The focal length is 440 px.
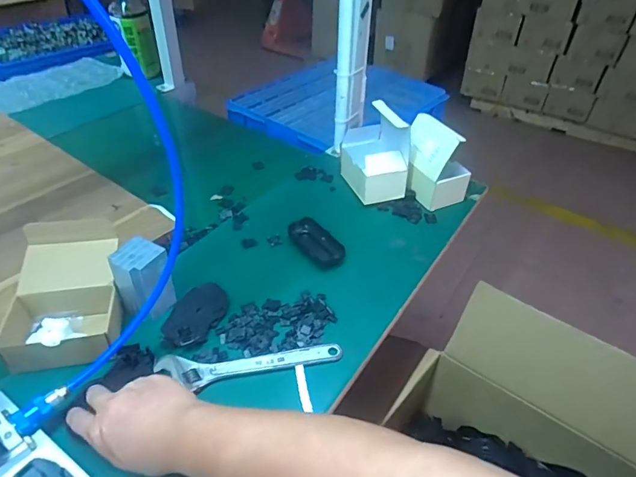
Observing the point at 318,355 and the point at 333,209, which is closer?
the point at 318,355

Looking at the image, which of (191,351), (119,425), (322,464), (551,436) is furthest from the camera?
(551,436)

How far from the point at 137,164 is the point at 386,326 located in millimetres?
1018

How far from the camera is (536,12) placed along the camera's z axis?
2.355 metres

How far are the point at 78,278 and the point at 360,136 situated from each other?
1.873 feet

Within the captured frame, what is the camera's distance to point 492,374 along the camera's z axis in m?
0.853

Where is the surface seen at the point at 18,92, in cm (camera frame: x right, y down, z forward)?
(-78.0, -38.1, 119.3)

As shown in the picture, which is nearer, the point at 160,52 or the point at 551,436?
the point at 551,436

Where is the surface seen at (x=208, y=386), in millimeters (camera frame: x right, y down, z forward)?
(-132, 179, 544)

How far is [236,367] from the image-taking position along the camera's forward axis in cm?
57.0

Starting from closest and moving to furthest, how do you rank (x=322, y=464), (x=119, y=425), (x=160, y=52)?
1. (x=322, y=464)
2. (x=119, y=425)
3. (x=160, y=52)

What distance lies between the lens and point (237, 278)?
69.3cm

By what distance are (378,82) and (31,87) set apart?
1000mm

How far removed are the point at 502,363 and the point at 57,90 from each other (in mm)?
1272

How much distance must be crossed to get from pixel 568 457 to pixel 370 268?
0.560 m

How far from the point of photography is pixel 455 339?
2.885ft

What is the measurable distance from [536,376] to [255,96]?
3.540 ft

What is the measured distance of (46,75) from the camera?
4.168ft

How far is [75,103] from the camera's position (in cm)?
120.4

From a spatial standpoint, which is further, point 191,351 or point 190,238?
point 190,238

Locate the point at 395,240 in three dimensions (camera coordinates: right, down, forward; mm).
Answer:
(139, 3, 781)

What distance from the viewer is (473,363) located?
2.854ft

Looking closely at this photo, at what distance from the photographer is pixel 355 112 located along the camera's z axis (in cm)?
96.2
